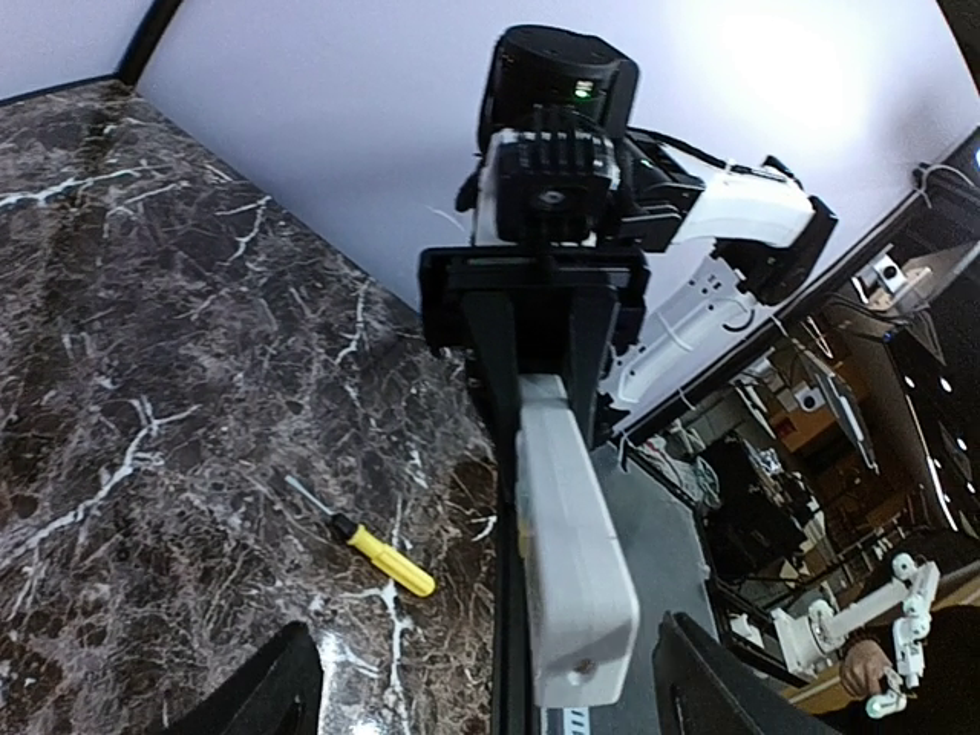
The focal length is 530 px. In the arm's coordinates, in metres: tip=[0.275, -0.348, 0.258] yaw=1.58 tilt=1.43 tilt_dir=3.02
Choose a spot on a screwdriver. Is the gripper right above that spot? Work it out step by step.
Screwdriver: at (386, 558)
Spot straight below the gripper: below the picture
Error right in the picture ≈ 0.106 m
Error up in the picture ≈ 0.190 m
Picture right, in the arm's axes = (cos(yaw), sin(yaw)) = (cos(1.58), sin(1.58)) = (-0.009, 1.000)
Picture up, in the arm's axes = (-sin(yaw), cos(yaw)) = (-1.000, -0.009)
Move = error right * picture right + error up * picture up = 0.106 * (-0.009, 1.000) + 0.190 * (-1.000, -0.009) = (-0.191, 0.104) m
Goal = tip + move = (0.275, -0.348) + (-0.191, 0.104) = (0.084, -0.244) m
Length of the move = sqrt((-0.191)^2 + 0.104^2) = 0.217 m
Lined up (within 0.02 m)? 0.217 >= 0.02, so no
